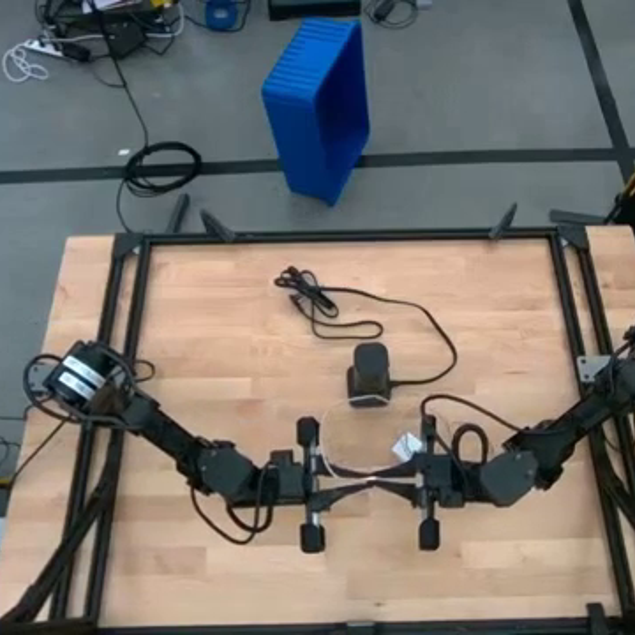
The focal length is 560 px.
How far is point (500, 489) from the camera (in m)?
0.696
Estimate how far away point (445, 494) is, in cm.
72.0
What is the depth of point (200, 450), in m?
0.800
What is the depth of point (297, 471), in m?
0.750
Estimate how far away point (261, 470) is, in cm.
81.8
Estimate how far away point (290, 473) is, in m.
0.748
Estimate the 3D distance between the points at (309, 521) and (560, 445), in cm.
36.1
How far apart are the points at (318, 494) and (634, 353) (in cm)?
45.4
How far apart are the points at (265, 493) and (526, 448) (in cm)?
37.2
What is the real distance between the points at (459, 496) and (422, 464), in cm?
8.4
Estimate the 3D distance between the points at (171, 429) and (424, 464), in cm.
35.0
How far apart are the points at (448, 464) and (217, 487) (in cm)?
30.2
